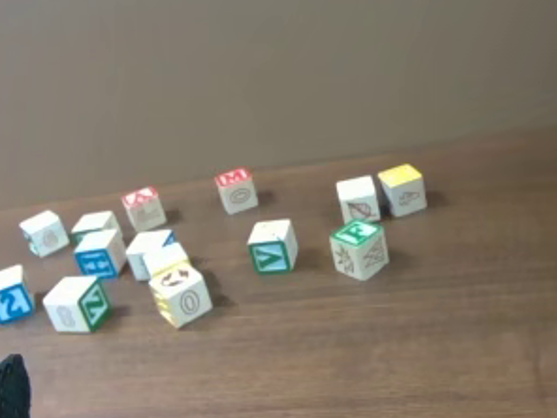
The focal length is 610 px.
how far away is the spot at pixel x=96, y=302 from the camera in this shot
47.0 centimeters
Which is nearer in depth, the spot at pixel x=337, y=368 or the spot at pixel x=44, y=266?
the spot at pixel x=337, y=368
camera to the spot at pixel x=445, y=377 distance pls
34.0 centimeters
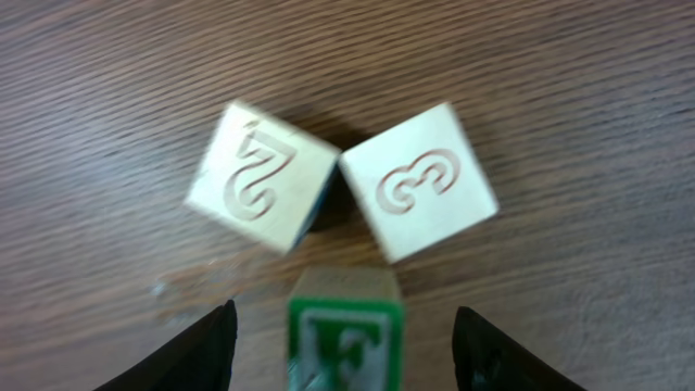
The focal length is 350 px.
how far away is the spot at pixel x=123, y=115 from the camera in this shot
12.0 centimeters
Which is nearer in depth, the spot at pixel x=539, y=178 or the spot at pixel x=478, y=216?
the spot at pixel x=478, y=216
camera to the spot at pixel x=320, y=275 distance pls
11.3 centimeters
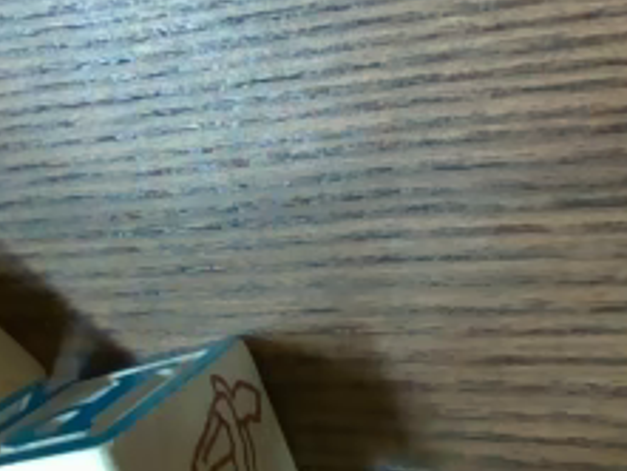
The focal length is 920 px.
how far away is the spot at pixel x=472, y=242 from the camera in this shot
9.6 centimeters
Which is nearer in depth, the spot at pixel x=174, y=316 or the spot at pixel x=566, y=86?
the spot at pixel x=566, y=86
camera to the spot at pixel x=55, y=242 distance pls
11.8 centimeters
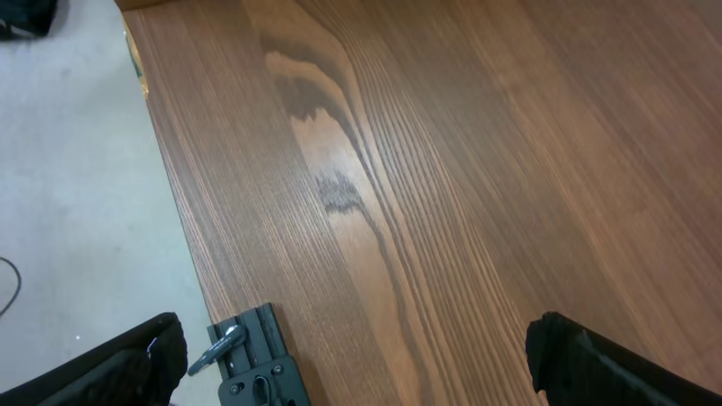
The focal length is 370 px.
how far away is the spot at pixel x=498, y=73 from the camera in this shot
48.5 centimeters
Which is nearer in depth, the spot at pixel x=574, y=96 or the spot at pixel x=438, y=263?
the spot at pixel x=438, y=263
camera to the spot at pixel x=352, y=346 distance pls
36.2 centimeters
